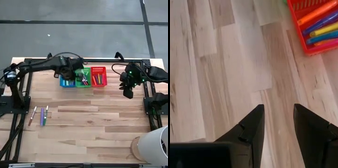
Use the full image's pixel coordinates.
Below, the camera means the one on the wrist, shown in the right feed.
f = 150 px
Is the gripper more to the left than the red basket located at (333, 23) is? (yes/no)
yes
